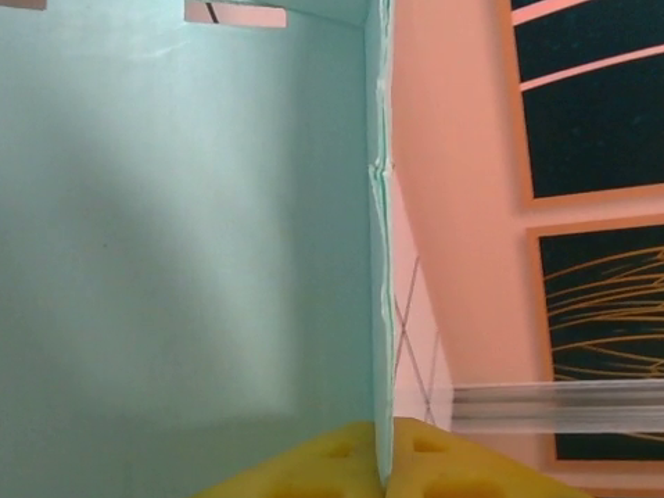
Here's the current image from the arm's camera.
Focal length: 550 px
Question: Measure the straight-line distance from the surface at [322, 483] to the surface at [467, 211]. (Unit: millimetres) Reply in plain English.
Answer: The surface at [322, 483] and the surface at [467, 211] are 468 mm apart.

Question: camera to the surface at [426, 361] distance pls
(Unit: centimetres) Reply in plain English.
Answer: The surface at [426, 361] lies at roughly 51.5 cm from the camera.

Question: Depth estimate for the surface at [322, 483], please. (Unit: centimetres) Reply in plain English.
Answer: The surface at [322, 483] appears at a camera distance of 7.1 cm.

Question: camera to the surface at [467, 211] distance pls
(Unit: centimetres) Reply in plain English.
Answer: From where the picture was taken, the surface at [467, 211] is about 51.6 cm away.

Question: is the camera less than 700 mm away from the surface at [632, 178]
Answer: Yes

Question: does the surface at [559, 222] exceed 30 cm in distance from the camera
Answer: Yes

